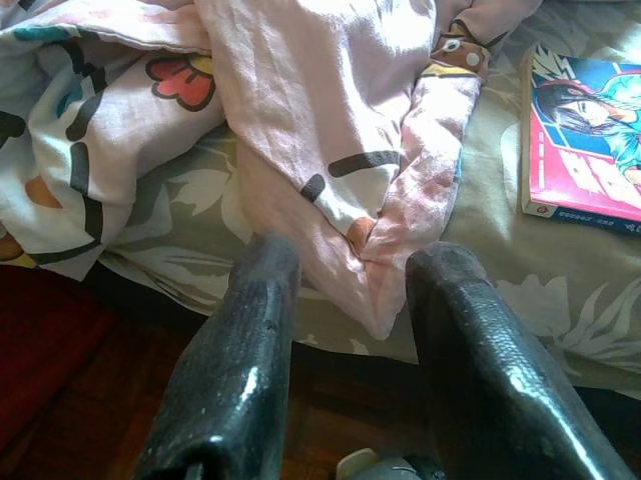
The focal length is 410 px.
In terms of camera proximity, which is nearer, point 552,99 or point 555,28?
point 552,99

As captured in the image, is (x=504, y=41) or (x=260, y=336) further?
(x=504, y=41)

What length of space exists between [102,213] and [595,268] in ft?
1.04

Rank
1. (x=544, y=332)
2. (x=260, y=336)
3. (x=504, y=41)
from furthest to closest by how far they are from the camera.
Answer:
(x=504, y=41), (x=544, y=332), (x=260, y=336)

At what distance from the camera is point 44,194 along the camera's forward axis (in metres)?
0.26

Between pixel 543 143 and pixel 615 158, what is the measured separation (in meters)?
0.05

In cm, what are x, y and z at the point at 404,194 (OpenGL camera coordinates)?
(5.0, 2.9, -25.5)

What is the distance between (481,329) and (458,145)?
227 millimetres

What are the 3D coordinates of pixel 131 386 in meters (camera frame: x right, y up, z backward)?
(-0.290, -0.222, -0.617)

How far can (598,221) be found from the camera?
0.25m

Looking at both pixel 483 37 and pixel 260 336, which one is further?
pixel 483 37

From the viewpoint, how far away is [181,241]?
0.32 metres

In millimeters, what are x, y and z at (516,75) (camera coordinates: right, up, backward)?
(150, 128, -315)

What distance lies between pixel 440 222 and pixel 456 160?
0.138 ft

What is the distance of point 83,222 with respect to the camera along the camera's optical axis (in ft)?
0.88

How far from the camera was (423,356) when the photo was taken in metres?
0.09

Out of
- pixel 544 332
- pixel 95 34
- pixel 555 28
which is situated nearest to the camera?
pixel 95 34

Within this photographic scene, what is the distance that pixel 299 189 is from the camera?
24.6 centimetres

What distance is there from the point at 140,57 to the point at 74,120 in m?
0.06

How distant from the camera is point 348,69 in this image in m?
0.25

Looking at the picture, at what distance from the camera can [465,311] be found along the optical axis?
0.07 m

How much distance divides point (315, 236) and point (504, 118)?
0.17 meters

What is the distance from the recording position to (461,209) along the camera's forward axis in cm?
26.7
